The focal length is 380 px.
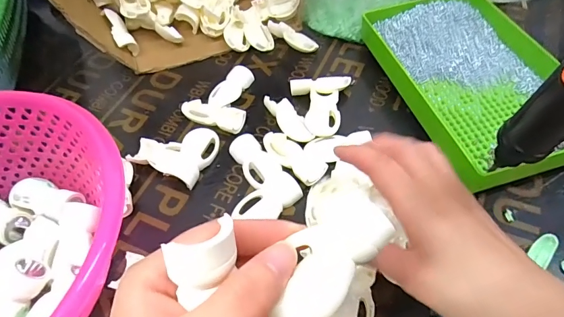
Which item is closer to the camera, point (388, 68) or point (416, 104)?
point (416, 104)

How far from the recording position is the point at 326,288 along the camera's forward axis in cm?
15.4

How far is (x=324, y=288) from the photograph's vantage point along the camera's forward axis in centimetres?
15.4

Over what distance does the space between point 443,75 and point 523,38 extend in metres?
0.09

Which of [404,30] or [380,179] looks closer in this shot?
[380,179]

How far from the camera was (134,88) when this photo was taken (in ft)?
1.48

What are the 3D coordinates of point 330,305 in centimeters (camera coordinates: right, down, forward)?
(2.0, 5.9, 15.2)

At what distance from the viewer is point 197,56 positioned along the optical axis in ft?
1.57

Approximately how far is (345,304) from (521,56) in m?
0.33

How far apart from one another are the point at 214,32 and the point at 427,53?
25.3cm

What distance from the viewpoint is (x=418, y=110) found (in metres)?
0.38

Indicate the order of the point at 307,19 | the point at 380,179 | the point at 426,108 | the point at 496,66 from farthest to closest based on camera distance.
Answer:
the point at 307,19
the point at 496,66
the point at 426,108
the point at 380,179

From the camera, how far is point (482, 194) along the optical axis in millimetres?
342

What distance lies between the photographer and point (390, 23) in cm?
45.0

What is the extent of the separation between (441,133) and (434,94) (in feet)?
0.24

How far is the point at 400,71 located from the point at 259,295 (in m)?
0.31

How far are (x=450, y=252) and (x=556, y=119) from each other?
0.372 ft

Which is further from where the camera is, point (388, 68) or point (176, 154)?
point (388, 68)

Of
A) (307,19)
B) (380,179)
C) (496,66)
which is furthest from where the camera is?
(307,19)

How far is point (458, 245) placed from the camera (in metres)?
0.20

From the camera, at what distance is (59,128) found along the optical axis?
32.1 cm

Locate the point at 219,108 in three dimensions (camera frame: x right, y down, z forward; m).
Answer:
(-0.067, -0.054, 0.410)

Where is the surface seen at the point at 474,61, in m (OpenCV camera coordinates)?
(0.209, -0.105, 0.415)
